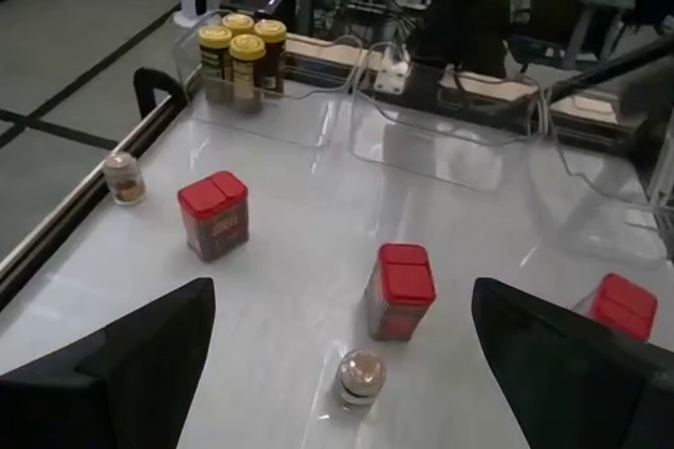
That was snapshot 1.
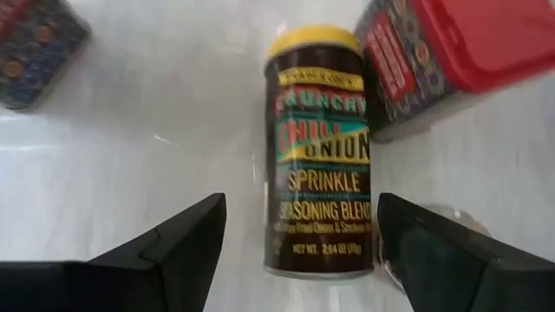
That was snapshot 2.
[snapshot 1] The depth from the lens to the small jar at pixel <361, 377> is 33 centimeters.
